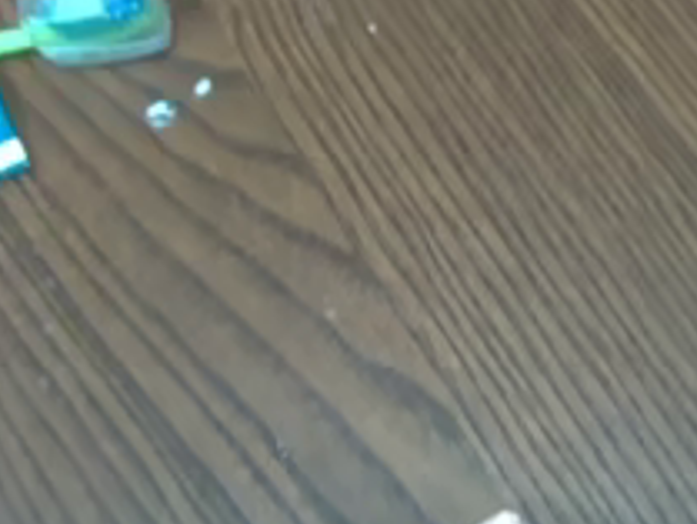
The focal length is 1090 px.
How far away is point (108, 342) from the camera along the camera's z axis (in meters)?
0.28

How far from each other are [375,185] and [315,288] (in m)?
0.03

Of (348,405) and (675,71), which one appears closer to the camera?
(348,405)

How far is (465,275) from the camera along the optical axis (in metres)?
0.28

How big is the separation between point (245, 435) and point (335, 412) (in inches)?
0.90

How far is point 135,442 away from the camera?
271 mm

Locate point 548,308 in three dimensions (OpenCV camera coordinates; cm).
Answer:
(5.2, 1.2, 27.5)

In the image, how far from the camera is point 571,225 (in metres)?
0.28

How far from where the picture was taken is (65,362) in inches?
11.03

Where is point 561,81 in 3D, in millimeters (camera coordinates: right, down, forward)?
(60, -50, 301)

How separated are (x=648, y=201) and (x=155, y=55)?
14.4 cm

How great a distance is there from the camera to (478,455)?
0.26 metres

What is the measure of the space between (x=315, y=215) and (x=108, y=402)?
7.2 centimetres

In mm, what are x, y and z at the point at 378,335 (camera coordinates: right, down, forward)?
(8, 19, 276)

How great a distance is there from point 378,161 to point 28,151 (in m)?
0.10

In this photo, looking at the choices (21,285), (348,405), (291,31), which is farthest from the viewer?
(291,31)

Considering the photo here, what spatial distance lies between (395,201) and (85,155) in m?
0.09

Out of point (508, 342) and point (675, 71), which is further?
point (675, 71)

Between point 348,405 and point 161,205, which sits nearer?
point 348,405

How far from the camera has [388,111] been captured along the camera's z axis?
0.30 metres

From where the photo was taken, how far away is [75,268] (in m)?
0.29

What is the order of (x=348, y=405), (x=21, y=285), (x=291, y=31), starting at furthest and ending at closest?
(x=291, y=31) → (x=21, y=285) → (x=348, y=405)

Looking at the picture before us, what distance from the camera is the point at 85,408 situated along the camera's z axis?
0.28 metres
